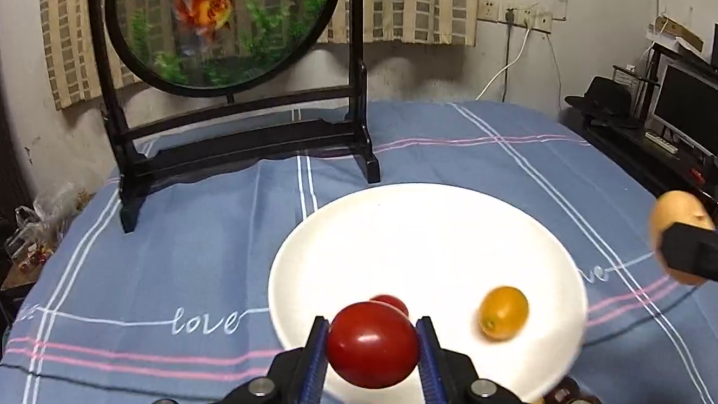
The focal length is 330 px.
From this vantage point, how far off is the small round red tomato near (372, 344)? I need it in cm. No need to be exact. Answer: 10 cm
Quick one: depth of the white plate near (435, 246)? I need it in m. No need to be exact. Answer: 0.32 m
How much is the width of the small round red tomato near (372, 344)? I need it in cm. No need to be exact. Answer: 3 cm
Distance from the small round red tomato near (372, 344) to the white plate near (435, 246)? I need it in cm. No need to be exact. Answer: 22 cm
